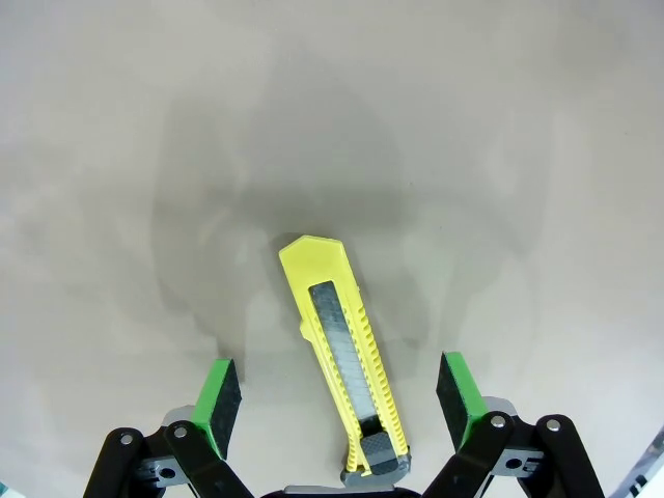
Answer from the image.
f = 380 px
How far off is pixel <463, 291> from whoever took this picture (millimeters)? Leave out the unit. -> 149
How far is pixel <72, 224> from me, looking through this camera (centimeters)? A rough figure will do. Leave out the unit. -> 12
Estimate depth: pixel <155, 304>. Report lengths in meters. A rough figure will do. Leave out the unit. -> 0.14
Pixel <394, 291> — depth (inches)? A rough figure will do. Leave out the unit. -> 6
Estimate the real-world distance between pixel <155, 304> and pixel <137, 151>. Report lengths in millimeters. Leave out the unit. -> 59
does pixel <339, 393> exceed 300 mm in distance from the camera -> nope
